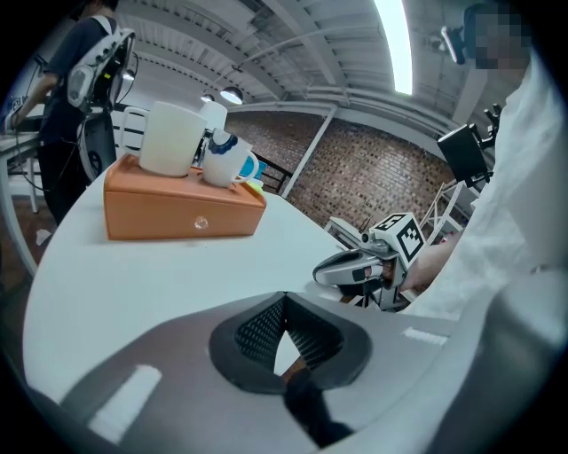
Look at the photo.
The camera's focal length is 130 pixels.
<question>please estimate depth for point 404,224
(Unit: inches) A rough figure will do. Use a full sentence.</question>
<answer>Relative to the camera, point 404,224 sits at a depth of 6in.</answer>
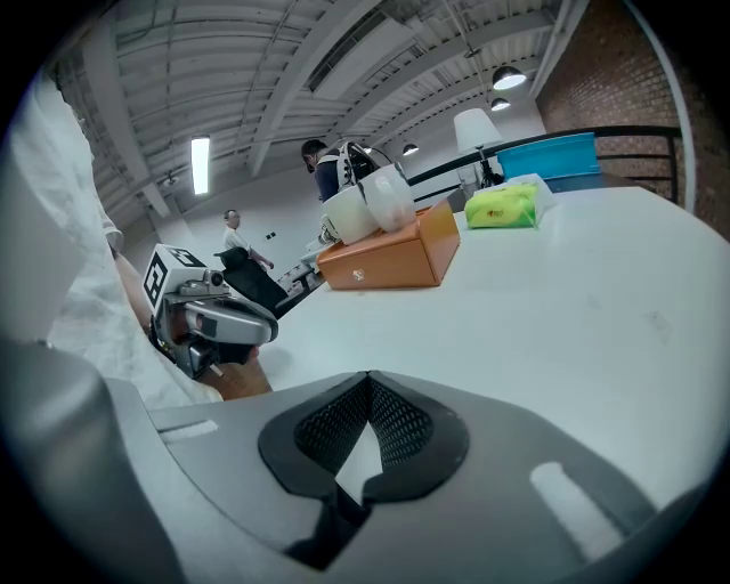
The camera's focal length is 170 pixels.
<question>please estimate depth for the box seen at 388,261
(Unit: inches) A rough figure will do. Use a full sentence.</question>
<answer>Relative to the camera, the box seen at 388,261 sits at a depth of 9in.</answer>
